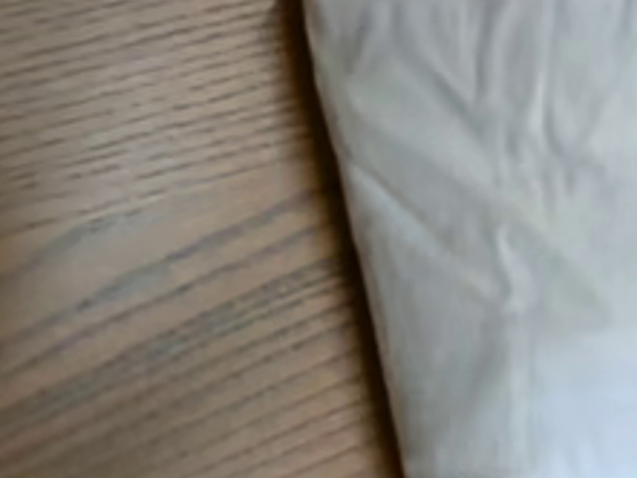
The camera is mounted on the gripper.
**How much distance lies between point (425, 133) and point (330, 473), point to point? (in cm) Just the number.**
11.1

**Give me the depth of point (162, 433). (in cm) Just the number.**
28.6

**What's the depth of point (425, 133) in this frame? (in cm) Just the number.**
28.9

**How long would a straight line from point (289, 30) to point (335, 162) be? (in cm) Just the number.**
4.3

